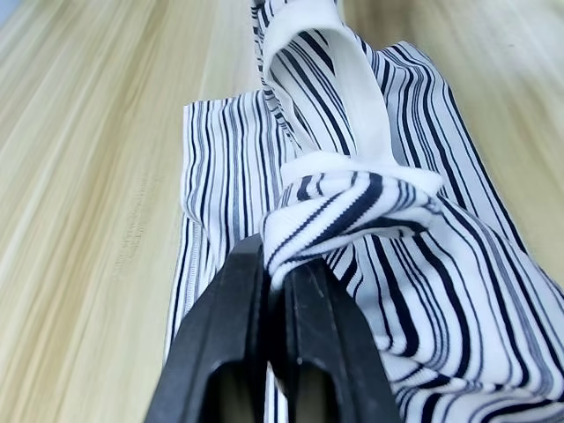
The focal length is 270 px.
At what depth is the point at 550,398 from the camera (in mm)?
116

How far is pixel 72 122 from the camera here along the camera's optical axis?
349 mm

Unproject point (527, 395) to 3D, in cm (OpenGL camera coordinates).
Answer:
(11.1, -7.7, -11.9)

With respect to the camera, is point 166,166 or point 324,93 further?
point 166,166

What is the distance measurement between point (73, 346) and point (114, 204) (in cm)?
12.8

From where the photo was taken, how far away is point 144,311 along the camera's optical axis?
0.654ft

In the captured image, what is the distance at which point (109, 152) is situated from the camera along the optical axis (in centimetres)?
30.0

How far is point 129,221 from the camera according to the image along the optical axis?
24.6cm

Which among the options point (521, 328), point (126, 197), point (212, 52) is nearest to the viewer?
point (521, 328)

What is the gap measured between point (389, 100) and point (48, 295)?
0.337m

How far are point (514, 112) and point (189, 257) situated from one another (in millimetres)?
263

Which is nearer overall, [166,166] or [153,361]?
[153,361]

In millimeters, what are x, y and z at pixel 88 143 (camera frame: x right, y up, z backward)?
(-233, 99, -319)

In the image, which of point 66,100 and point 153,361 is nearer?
point 153,361

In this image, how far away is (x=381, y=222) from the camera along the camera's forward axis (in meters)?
0.071

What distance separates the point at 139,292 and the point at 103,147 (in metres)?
0.197

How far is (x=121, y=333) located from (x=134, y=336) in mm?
13

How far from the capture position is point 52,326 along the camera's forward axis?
0.712 ft

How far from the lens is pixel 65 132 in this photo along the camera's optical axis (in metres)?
0.342

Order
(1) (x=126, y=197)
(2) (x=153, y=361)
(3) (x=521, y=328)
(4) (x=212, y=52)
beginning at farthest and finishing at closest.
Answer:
1. (4) (x=212, y=52)
2. (1) (x=126, y=197)
3. (2) (x=153, y=361)
4. (3) (x=521, y=328)

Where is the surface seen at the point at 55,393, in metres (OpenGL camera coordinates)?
(-0.166, -0.122, -0.191)

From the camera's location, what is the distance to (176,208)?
9.25 inches

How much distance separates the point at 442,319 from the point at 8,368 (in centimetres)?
32.2
